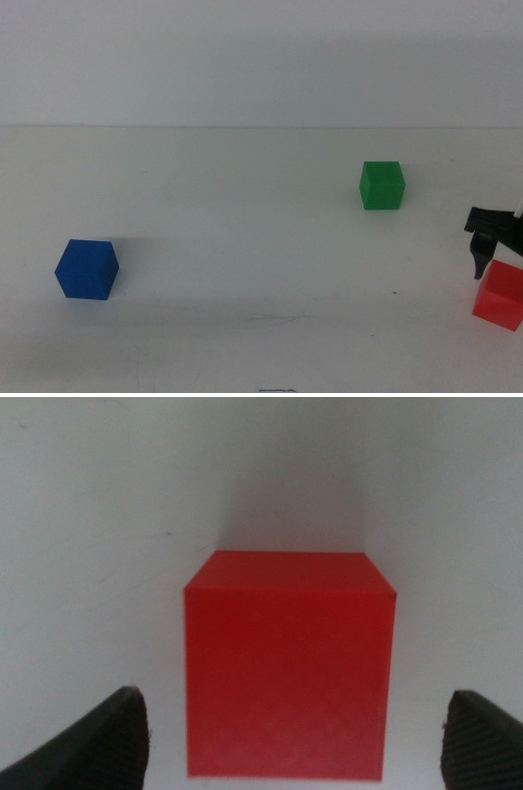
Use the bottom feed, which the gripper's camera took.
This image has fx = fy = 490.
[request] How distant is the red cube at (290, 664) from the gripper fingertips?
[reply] about 20 millimeters
